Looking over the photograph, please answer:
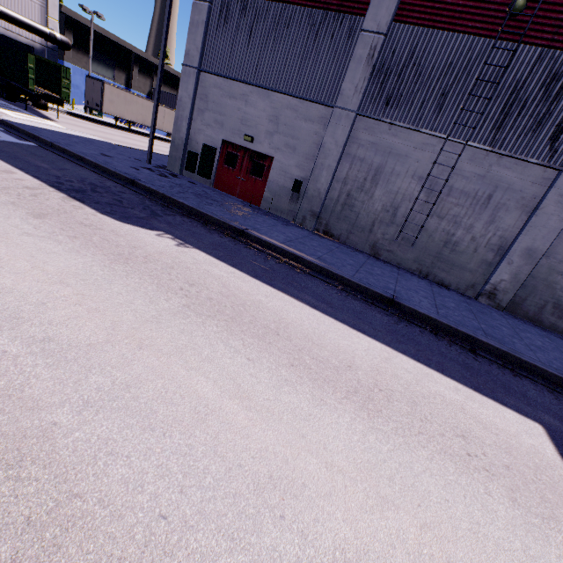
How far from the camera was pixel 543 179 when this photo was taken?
9.37 metres

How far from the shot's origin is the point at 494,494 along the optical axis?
327 centimetres

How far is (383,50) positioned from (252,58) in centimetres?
555

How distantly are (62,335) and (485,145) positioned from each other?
12.8 meters

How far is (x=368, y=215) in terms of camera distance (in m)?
11.9

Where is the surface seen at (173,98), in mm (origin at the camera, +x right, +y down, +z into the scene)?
(-18279, -31112, 47750)

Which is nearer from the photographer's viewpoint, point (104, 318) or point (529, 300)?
point (104, 318)

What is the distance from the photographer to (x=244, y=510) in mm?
2320

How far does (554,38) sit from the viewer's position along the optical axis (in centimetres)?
853

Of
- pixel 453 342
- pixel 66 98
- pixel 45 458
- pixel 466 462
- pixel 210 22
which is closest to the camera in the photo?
pixel 45 458

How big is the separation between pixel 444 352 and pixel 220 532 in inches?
232

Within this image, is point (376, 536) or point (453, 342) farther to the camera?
point (453, 342)

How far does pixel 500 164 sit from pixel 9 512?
44.1 ft

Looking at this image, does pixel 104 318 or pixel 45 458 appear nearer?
pixel 45 458

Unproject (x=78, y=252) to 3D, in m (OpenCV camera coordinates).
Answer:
(-3.71, -0.54, 5.15)

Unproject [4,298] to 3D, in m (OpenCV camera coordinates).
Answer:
(-3.50, 0.22, 3.56)

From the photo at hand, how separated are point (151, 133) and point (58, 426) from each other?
15.6 m

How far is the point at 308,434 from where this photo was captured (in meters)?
3.20

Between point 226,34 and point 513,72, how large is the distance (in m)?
11.3

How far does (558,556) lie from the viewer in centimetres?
284

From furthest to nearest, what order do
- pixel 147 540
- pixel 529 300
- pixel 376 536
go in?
pixel 529 300, pixel 376 536, pixel 147 540

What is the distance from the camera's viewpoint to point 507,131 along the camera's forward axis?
9461 mm

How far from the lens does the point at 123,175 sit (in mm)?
10703
